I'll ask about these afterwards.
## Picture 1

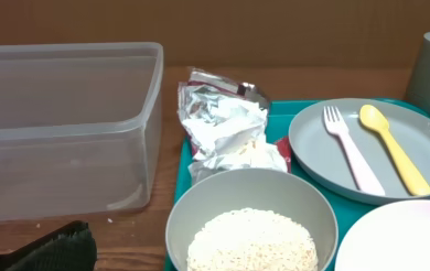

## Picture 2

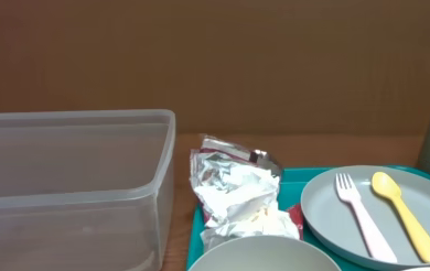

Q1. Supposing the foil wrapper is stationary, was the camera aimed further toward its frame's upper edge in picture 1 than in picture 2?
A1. no

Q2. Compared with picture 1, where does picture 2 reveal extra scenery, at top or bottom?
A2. top

